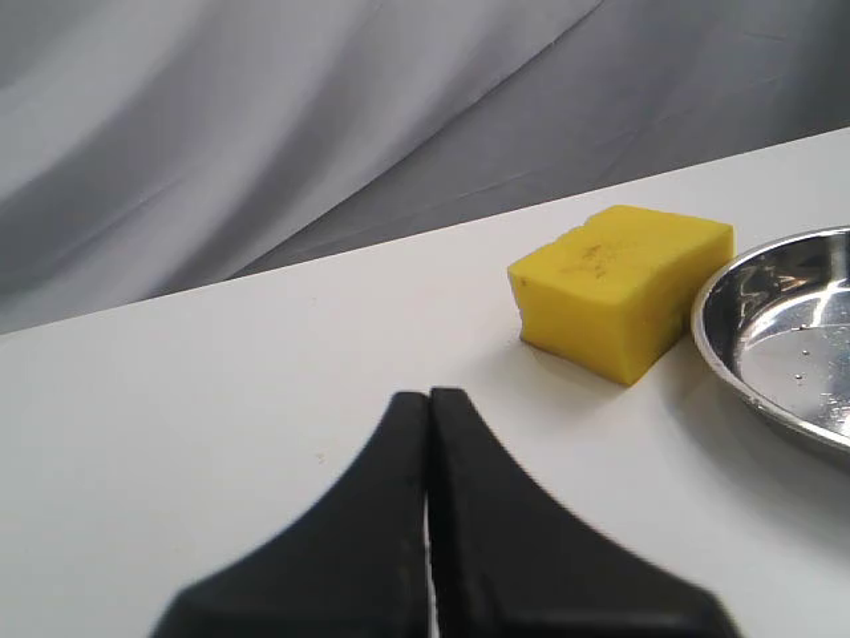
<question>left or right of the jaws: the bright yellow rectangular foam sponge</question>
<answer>right</answer>
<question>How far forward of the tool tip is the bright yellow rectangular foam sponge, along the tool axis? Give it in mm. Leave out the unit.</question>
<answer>263</answer>
